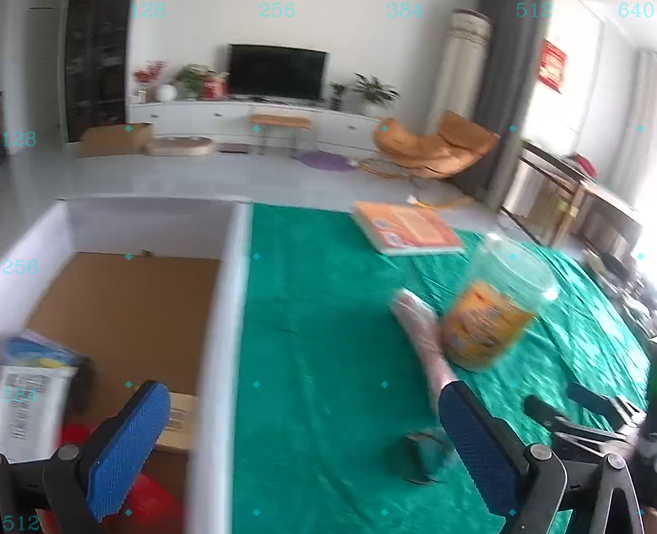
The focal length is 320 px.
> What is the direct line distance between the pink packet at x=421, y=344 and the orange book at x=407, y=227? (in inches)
12.1 inches or so.
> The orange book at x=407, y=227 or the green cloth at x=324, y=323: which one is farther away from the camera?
The orange book is the farther one.
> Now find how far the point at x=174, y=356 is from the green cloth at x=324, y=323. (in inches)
Looks like 7.3 inches.
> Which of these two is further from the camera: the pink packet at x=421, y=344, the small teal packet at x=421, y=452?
The pink packet, by depth.
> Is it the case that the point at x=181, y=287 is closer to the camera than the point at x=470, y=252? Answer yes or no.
yes
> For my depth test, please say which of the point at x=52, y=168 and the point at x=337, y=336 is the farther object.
The point at x=52, y=168 lies farther out.
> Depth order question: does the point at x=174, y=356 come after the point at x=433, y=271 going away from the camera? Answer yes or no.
no
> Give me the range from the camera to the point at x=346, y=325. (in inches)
15.9 inches.
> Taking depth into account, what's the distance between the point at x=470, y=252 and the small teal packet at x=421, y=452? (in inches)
Around 19.3 inches.
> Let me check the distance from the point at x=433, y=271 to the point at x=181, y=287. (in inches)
Close to 16.4 inches.
